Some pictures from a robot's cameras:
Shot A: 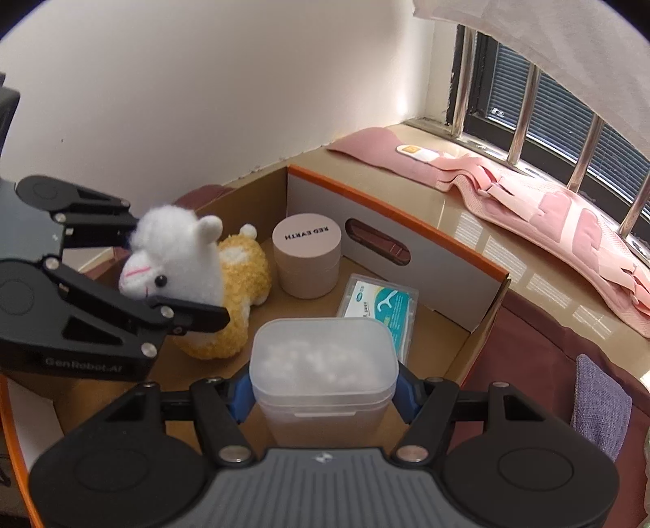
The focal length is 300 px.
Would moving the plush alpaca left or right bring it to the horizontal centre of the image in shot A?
right
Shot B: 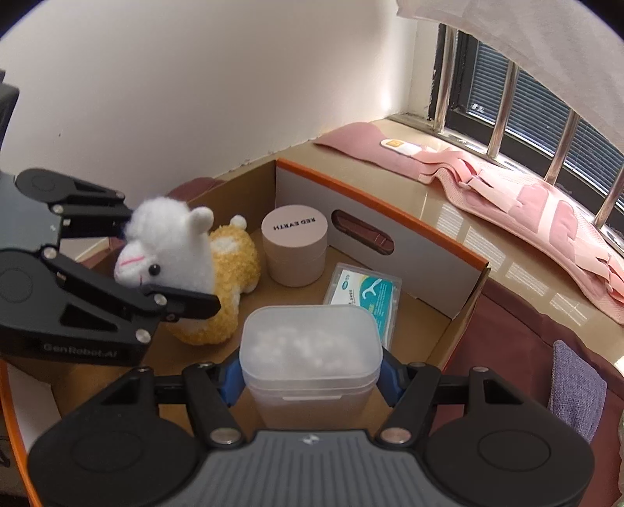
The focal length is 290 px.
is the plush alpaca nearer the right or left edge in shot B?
left
